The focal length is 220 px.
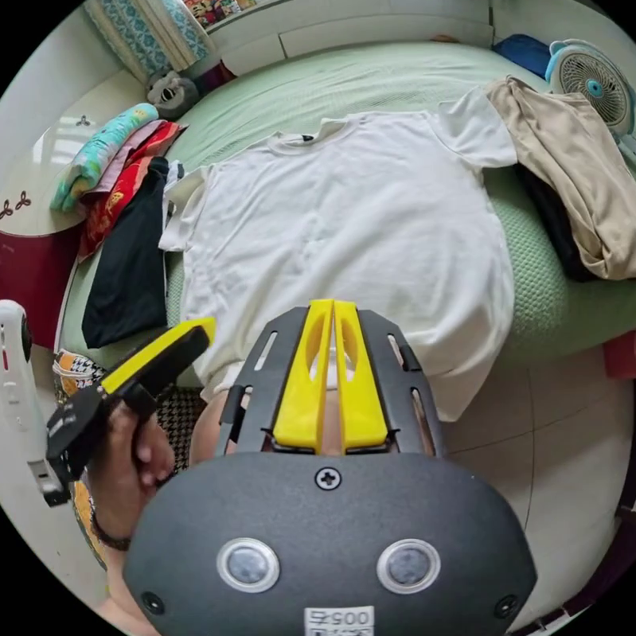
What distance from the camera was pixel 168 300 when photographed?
0.378 m

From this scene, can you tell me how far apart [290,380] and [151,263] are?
449mm

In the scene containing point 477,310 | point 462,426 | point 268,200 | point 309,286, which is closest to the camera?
point 477,310

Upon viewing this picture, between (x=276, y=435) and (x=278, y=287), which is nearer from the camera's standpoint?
(x=276, y=435)

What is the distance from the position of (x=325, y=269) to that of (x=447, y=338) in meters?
0.163

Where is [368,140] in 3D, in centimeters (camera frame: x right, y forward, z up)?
(8.4, 31.7, 31.9)

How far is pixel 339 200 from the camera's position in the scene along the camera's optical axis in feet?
0.983

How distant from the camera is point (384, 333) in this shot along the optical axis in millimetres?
92

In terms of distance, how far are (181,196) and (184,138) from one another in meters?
0.609

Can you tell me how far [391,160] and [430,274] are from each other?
0.213 meters

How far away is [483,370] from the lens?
0.718ft

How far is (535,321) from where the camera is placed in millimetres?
186

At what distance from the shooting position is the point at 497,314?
0.197 meters

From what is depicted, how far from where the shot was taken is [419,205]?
0.821 feet

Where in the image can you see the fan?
[593,86]

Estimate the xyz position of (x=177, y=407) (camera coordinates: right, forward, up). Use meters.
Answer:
(-0.501, 0.673, -0.318)

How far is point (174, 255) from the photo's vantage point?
39.1 cm

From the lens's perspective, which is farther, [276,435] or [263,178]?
[263,178]
